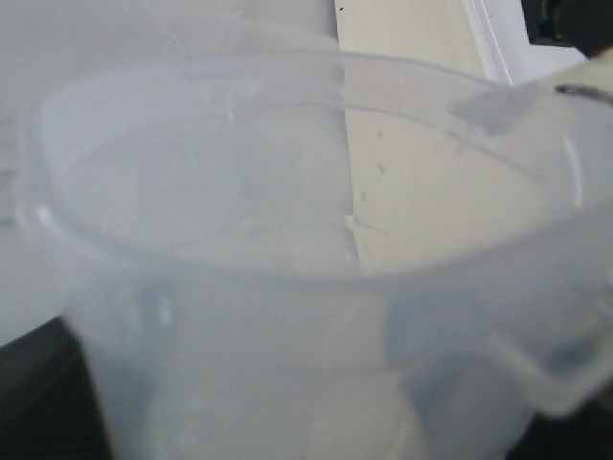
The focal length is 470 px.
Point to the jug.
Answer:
[288, 288]

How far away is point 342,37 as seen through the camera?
0.608 metres

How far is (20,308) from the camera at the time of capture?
0.366 metres

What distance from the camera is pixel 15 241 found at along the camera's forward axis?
389 mm
